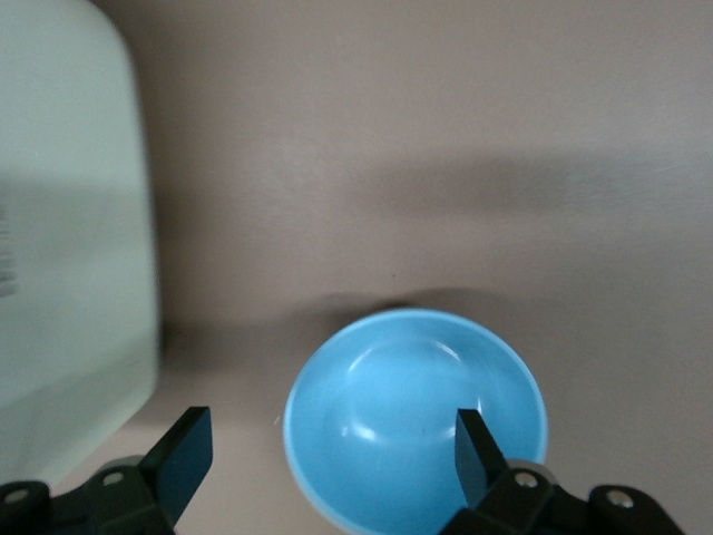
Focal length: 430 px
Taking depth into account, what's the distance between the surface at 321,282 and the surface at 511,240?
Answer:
~11.5 cm
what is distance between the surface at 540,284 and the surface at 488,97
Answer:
~11.2 cm
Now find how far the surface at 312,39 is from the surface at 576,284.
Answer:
~20.7 cm
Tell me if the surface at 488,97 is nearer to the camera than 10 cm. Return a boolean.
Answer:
false
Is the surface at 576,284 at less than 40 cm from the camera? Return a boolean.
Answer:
true
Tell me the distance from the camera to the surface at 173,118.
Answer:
~24.9 cm
